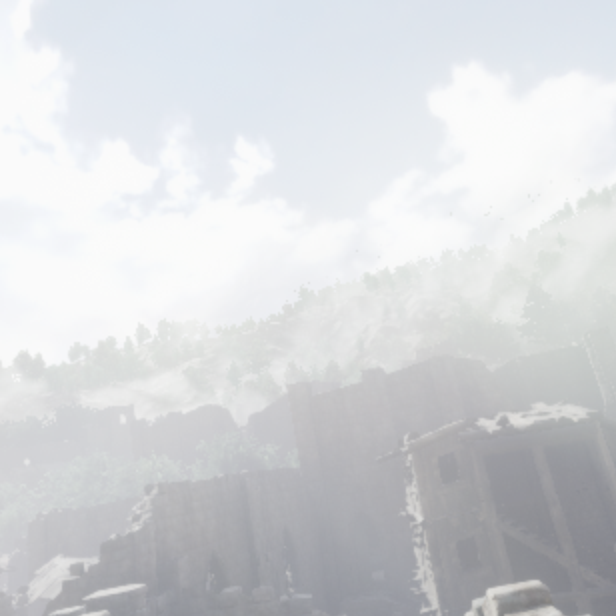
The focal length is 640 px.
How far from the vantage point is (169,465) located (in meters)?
62.7

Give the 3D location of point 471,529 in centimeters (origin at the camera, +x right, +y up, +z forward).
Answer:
(580, -771, 2375)

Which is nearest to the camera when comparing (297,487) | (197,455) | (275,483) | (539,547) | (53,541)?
(539,547)

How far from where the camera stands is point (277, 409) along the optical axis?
247ft

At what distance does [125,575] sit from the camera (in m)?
21.9

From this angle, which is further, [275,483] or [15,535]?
[15,535]

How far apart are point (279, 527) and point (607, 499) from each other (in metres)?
16.2

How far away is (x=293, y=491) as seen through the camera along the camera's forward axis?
37372 mm

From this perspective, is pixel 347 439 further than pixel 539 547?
Yes

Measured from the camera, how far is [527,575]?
2501 centimetres

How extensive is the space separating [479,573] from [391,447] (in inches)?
643

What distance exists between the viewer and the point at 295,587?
35.3 meters

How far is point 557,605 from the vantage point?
80.9 feet

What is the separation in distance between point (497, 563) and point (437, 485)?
3091 mm

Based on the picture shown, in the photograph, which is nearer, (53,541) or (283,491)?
(283,491)

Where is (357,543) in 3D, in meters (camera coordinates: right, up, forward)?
(2.96, -13.72, 40.00)

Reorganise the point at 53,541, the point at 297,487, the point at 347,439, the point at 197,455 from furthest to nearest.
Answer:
the point at 197,455 > the point at 53,541 > the point at 347,439 > the point at 297,487

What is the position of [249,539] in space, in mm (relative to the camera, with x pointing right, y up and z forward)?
(-2625, -10337, 30760)

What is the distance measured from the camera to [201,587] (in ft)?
86.0

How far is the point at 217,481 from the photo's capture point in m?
29.0

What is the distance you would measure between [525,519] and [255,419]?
51981mm

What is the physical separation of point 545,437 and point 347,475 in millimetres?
18440

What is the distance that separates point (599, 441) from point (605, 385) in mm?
19312
